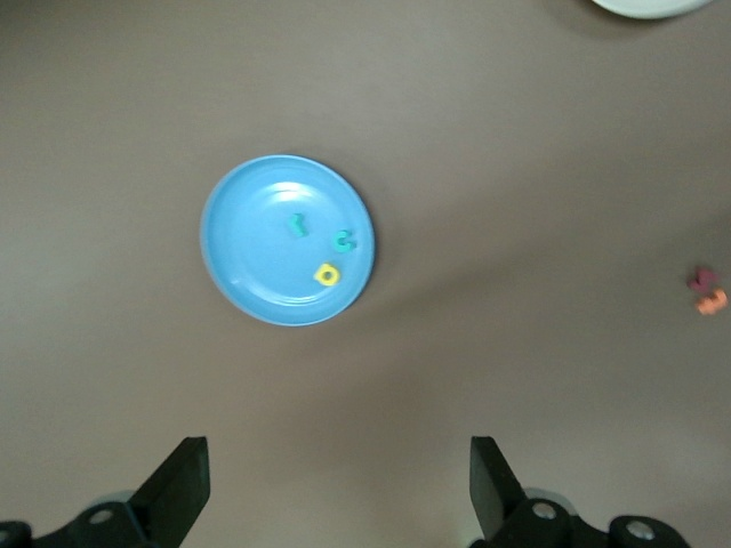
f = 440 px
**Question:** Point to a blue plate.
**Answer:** [251, 251]

